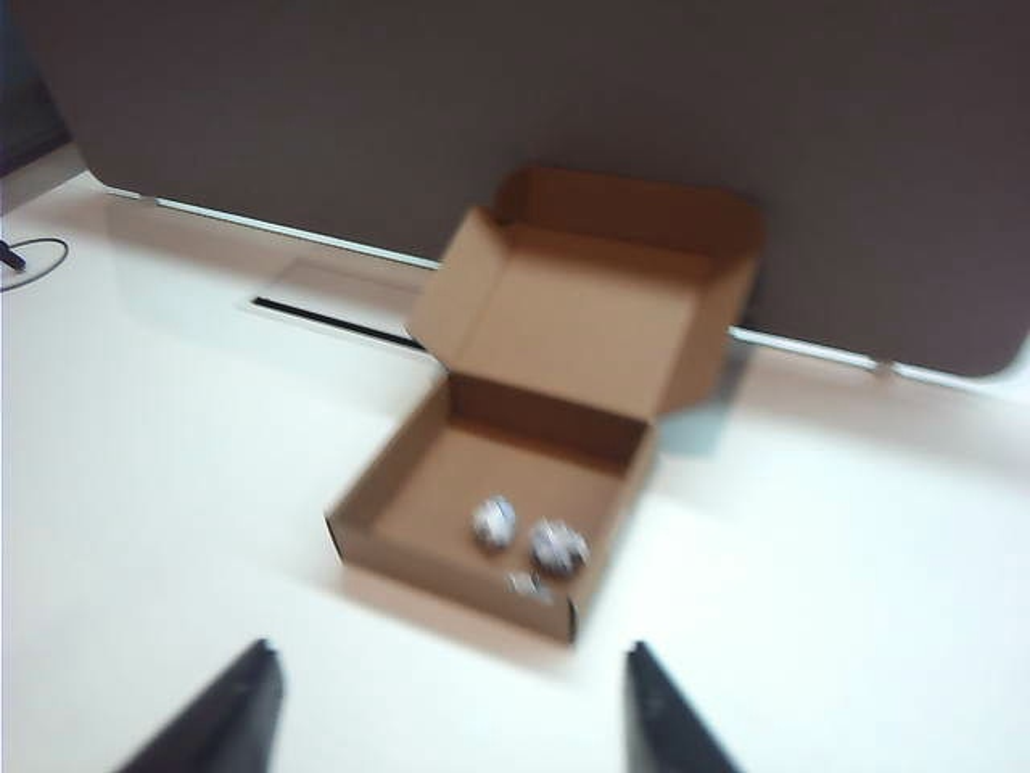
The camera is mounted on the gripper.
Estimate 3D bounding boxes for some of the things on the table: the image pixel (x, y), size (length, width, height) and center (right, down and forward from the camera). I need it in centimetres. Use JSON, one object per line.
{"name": "brown cardboard box", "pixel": [564, 318], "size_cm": [37.4, 27.4, 16.2], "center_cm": [2.4, -0.8, 62.0]}

